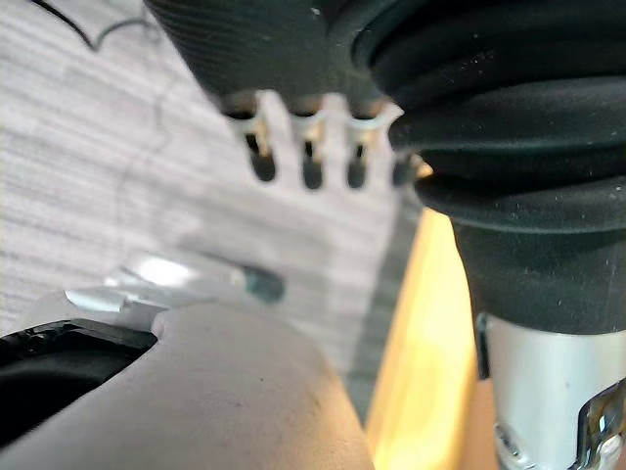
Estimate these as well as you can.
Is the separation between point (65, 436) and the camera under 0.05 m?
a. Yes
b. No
b
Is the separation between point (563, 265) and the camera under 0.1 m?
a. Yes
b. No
a
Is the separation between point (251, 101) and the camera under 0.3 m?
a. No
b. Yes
b
